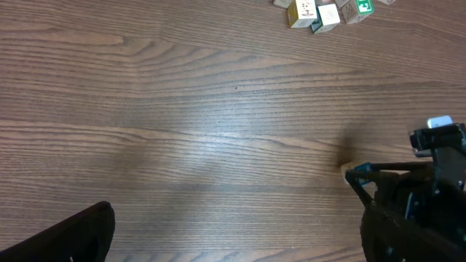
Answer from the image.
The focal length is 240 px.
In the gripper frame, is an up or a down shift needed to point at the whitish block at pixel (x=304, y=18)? up
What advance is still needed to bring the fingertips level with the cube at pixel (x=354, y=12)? roughly 34.3 cm
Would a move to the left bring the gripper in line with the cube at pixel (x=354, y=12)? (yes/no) no
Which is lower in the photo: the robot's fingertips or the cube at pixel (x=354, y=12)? the robot's fingertips
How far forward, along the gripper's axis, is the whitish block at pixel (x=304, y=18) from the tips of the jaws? roughly 30.9 cm
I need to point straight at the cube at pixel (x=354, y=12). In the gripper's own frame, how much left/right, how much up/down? 19.0 cm to the right and 7.9 cm up
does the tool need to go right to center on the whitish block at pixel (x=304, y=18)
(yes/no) yes
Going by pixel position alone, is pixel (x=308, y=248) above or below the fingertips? below
